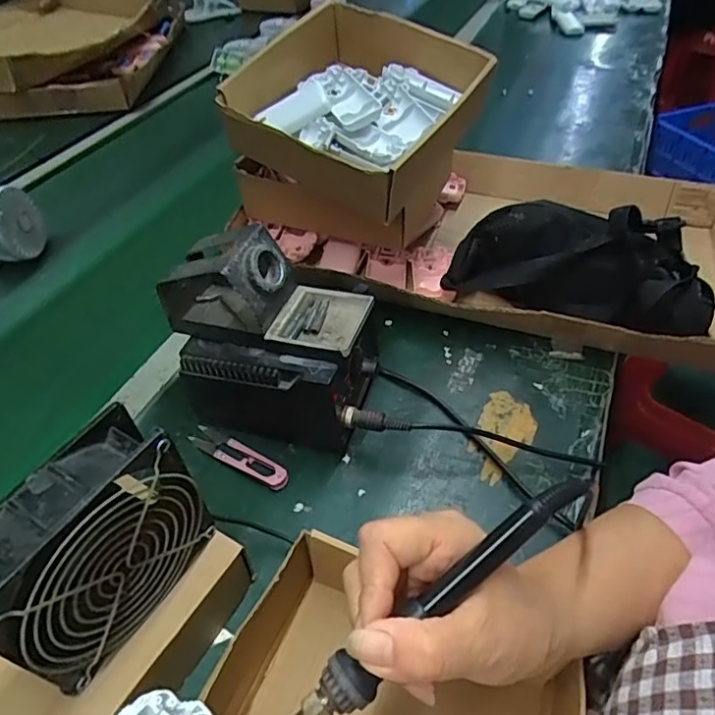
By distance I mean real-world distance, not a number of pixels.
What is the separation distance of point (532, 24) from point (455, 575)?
157.9 cm

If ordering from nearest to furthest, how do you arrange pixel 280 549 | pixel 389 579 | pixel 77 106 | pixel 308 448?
pixel 389 579
pixel 280 549
pixel 308 448
pixel 77 106

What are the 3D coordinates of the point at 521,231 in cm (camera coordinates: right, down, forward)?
(16.2, -12.5, 55.3)

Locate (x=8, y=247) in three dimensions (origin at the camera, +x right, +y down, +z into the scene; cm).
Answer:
(-42.9, -13.5, 68.4)

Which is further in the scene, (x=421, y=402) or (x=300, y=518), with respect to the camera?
(x=421, y=402)

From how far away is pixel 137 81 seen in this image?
1.07 m

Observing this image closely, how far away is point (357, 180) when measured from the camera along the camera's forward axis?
20.46 inches

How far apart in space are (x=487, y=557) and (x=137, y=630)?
22.4 cm

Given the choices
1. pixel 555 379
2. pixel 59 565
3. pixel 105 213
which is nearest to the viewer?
pixel 59 565

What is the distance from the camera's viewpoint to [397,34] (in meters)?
0.64

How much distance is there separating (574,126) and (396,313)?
1.875 feet

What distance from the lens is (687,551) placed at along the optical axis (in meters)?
0.33

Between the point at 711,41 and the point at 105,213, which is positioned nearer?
the point at 105,213

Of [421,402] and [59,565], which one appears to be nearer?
[59,565]

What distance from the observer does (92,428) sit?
0.30 metres

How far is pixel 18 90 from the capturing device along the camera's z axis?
998mm

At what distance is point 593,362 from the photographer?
0.55m

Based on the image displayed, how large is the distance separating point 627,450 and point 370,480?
990 millimetres

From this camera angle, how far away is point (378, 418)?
0.46 meters

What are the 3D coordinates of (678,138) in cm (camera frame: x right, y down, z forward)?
(97.5, -66.5, 169.3)

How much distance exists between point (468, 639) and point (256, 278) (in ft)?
0.95

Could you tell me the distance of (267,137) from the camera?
538 mm

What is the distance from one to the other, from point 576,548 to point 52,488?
0.922 feet
